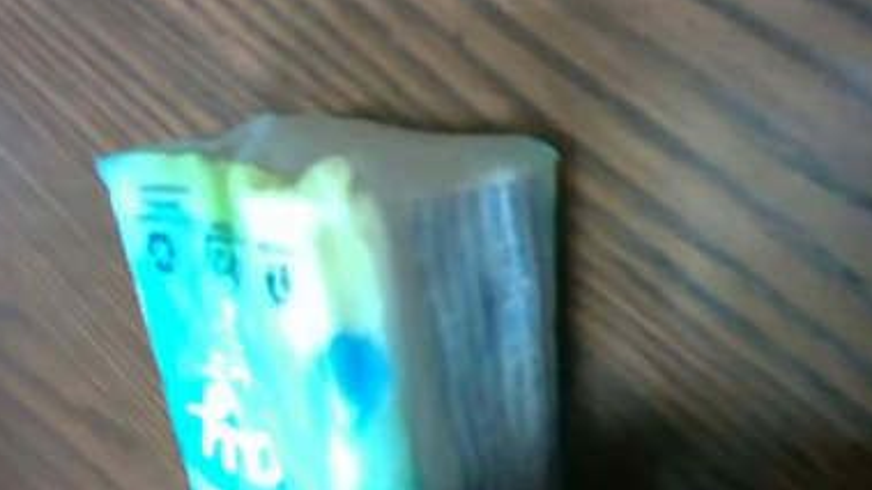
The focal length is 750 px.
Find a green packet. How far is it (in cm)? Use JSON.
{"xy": [341, 240], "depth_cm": 6.0}
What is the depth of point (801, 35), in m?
0.061
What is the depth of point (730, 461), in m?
0.078
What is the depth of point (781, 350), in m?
0.071
